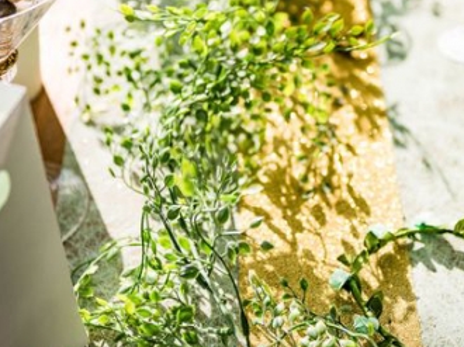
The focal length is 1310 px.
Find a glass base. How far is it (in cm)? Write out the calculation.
Pixel: (68, 198)
Opposite edges: (58, 165), (75, 232)
Span in pixels = sqrt((75 - 58)^2 + (232 - 165)^2) = 69 px
True span ≈ 5.1 cm
Distance from the camera = focal length * true span / span in pixels = 1310 * 5.1 / 69 = 96.8 cm
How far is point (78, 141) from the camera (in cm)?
101.6
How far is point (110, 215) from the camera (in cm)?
95.3
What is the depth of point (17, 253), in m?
0.77
